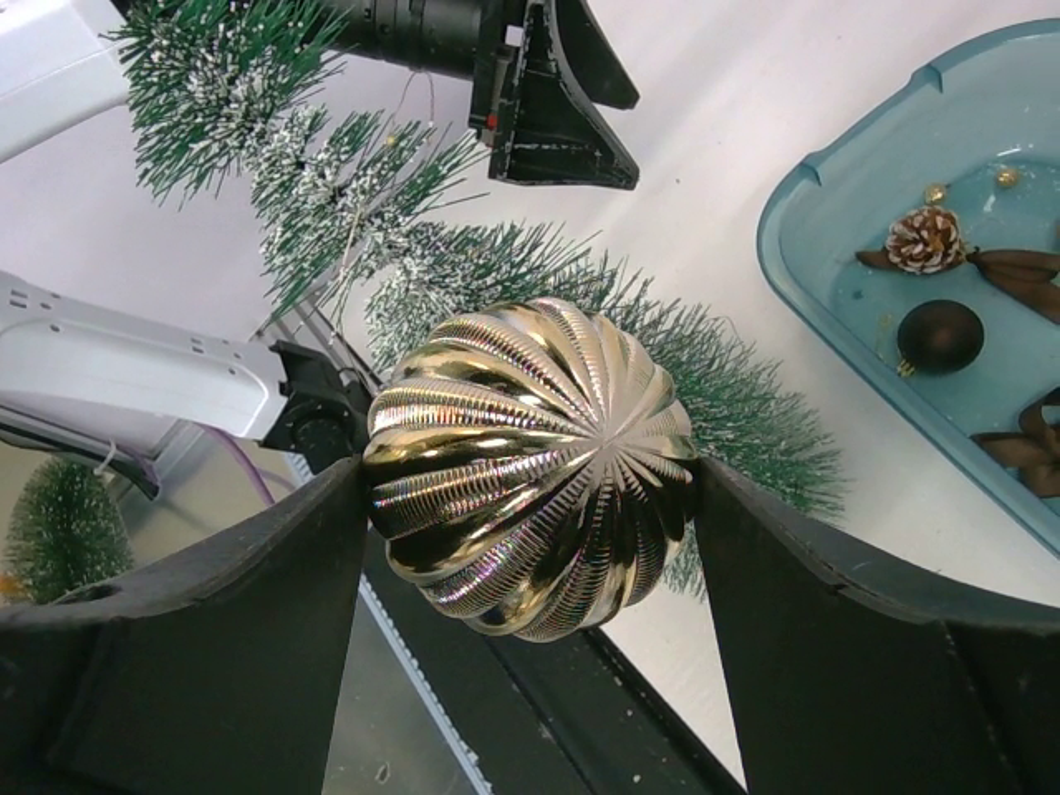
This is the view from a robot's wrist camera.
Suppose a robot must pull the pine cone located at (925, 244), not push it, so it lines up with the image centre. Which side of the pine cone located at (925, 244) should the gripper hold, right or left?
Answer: left
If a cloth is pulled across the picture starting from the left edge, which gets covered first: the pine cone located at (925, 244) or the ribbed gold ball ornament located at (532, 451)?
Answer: the ribbed gold ball ornament
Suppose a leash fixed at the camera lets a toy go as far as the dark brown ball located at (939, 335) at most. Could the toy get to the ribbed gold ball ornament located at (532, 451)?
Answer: yes
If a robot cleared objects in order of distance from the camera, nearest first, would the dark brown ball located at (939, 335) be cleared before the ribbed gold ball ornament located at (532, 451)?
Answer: no
